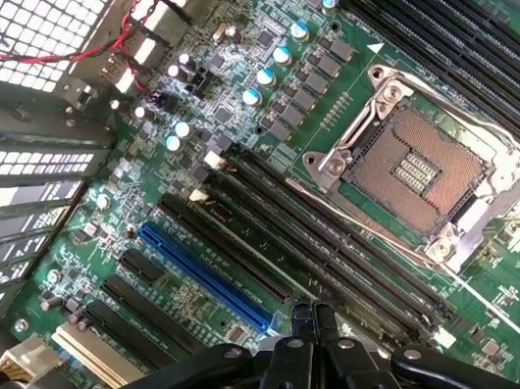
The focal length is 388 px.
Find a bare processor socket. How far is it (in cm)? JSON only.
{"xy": [416, 170], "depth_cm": 20.0}
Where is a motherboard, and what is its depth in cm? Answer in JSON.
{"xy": [264, 92], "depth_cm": 20.6}
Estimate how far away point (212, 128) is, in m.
0.212
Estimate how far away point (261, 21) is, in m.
0.203
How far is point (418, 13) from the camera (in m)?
0.191
